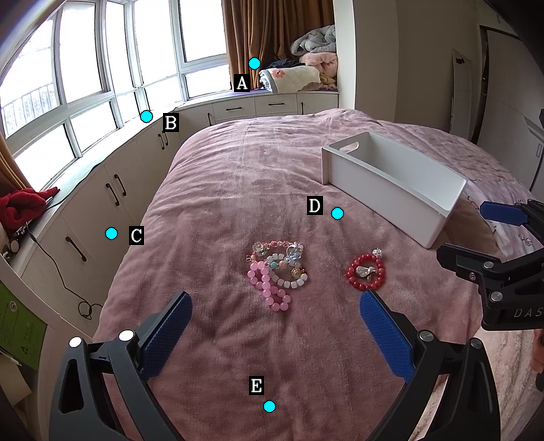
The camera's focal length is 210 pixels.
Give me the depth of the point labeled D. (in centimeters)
39.3
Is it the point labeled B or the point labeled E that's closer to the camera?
point labeled E
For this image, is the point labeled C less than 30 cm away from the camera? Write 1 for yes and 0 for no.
0
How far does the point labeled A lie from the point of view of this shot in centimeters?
148.3
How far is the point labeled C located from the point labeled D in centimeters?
92.2
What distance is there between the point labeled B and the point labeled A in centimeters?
115.3
